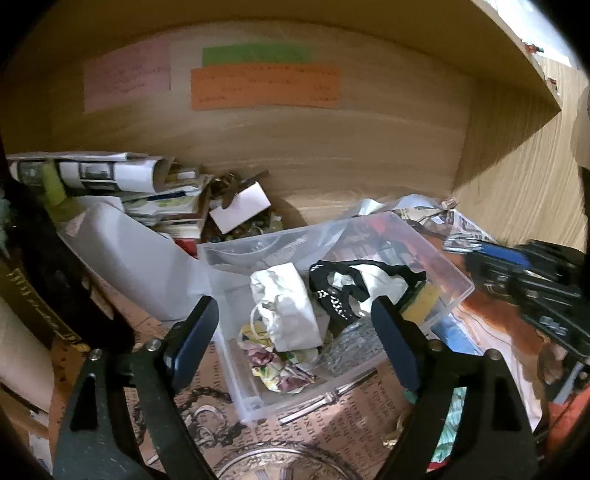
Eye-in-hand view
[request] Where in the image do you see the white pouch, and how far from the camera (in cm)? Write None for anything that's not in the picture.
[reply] (288, 310), 18.1 centimeters
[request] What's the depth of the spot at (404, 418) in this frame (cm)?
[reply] 14.4
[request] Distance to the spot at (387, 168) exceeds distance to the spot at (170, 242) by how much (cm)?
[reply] 15.6
